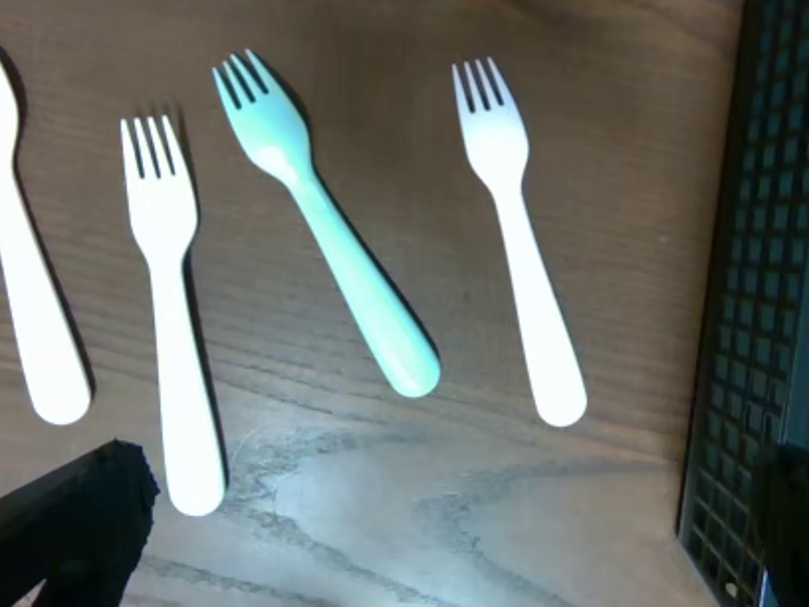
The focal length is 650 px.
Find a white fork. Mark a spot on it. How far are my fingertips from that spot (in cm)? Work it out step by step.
Where the fingertips would meet: pixel (439, 479), depth ≈ 9.5 cm
White fork: pixel (159, 183), depth ≈ 25.9 cm
Ahead = object depth - fingertip depth = 25.9 - 9.5 = 16.4 cm
Right of the fingertips ≈ -11.4 cm
Down from the fingertips ≈ -6.1 cm
Total distance = sqrt(ahead^2 + right^2 + down^2) = sqrt(16.4^2 + (-11.4)^2 + (-6.1)^2) = 20.9 cm
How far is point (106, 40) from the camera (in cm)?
25.9
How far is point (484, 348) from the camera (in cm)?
27.5
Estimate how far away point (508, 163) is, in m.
0.270
